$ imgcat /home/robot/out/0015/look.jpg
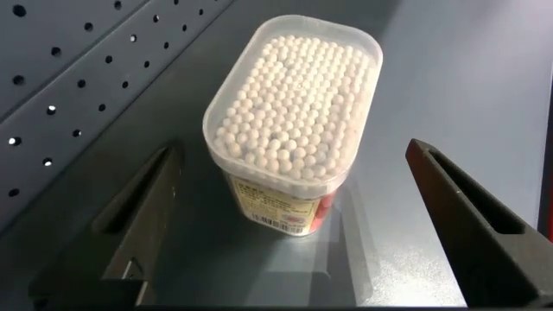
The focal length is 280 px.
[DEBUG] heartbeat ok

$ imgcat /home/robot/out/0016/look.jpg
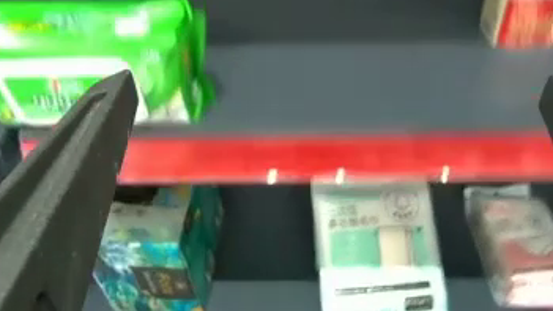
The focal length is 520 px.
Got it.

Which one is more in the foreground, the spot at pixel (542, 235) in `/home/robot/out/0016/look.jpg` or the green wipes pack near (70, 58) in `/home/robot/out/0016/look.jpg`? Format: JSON {"value": "green wipes pack near (70, 58) in `/home/robot/out/0016/look.jpg`"}
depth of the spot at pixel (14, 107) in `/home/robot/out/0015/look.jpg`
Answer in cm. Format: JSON {"value_cm": 15.4}
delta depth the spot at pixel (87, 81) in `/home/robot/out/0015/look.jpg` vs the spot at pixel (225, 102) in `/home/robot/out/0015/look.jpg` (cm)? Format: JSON {"value_cm": 6.4}
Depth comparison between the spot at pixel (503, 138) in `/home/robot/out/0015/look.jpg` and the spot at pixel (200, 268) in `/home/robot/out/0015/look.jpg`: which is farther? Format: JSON {"value": "spot at pixel (503, 138) in `/home/robot/out/0015/look.jpg`"}
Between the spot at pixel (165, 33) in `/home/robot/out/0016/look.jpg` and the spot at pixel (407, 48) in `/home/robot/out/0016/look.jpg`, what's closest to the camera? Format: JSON {"value": "spot at pixel (165, 33) in `/home/robot/out/0016/look.jpg`"}
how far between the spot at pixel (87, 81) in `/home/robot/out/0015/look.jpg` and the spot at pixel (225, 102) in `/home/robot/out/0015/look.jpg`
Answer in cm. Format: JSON {"value_cm": 12.3}
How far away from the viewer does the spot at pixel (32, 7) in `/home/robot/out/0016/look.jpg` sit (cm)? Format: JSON {"value_cm": 43.8}
